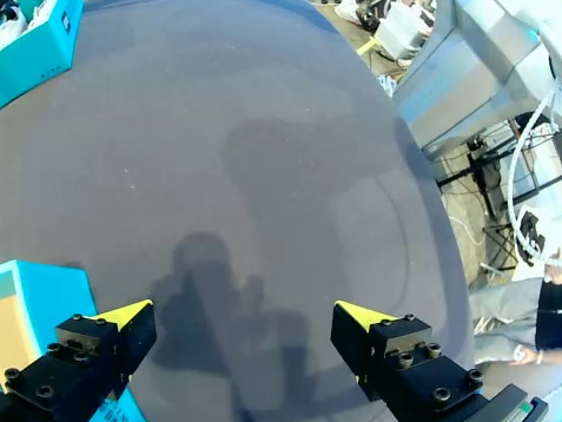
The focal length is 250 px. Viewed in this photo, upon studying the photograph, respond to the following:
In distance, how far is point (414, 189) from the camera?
1.418 ft

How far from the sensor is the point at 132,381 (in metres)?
0.227

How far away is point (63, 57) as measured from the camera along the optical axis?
0.876ft

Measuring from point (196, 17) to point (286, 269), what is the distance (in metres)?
0.561

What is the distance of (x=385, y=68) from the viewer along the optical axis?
1.779m

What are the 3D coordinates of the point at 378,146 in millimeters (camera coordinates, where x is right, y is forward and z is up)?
(186, 432, 118)

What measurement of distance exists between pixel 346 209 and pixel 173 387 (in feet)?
1.168

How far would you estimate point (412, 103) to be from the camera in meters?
0.700

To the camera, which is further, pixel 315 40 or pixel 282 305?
pixel 315 40

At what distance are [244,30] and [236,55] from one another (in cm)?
10.3

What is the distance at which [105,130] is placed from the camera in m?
0.302

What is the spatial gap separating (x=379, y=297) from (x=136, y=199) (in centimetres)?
38.7

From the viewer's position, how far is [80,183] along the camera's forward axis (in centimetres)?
27.2

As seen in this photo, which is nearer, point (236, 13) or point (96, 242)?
point (96, 242)

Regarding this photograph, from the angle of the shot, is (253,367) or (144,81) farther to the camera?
(144,81)

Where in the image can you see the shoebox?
(17,34)

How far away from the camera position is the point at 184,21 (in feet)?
1.328

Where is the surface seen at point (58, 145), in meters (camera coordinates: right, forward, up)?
(-0.353, 0.271, 0.109)
